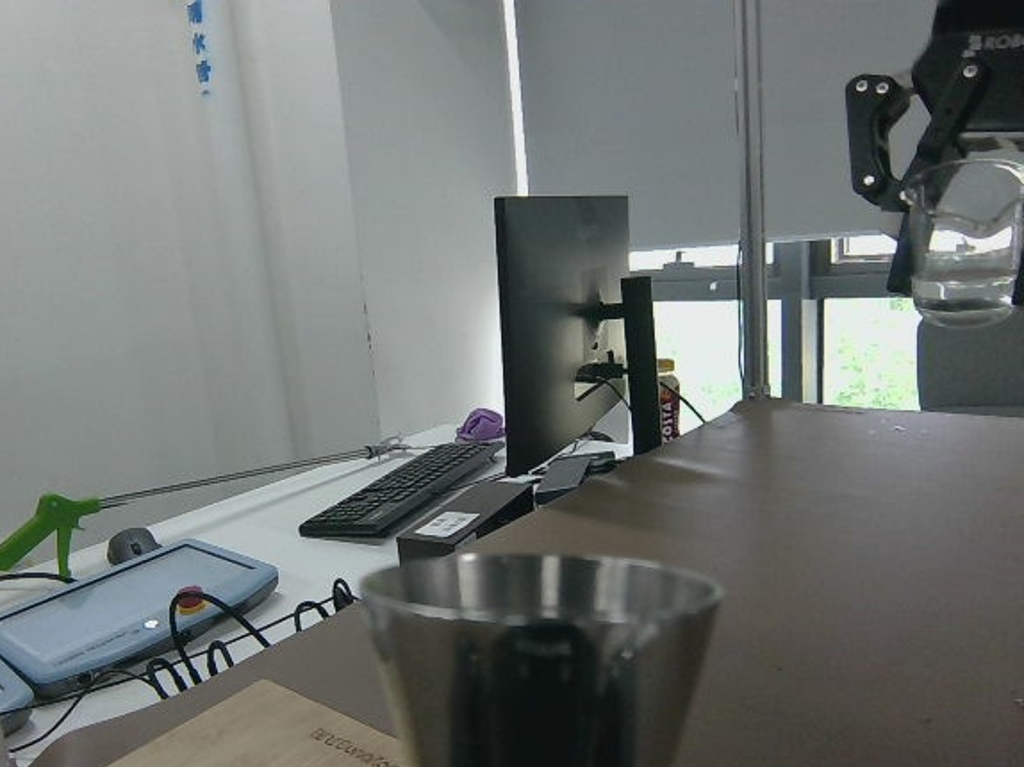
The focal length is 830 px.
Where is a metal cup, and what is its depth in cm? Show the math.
Position in the image: (537, 673)
Opposite edges: (391, 705), (687, 705)
Apparent size = 687 - 391 = 296 px
Physical size ≈ 3.7 cm
Distance from the camera = focal length * physical size / apparent size = 830 * 3.7 / 296 = 10.4 cm
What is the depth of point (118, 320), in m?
2.553
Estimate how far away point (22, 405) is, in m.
2.365
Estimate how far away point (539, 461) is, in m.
1.006
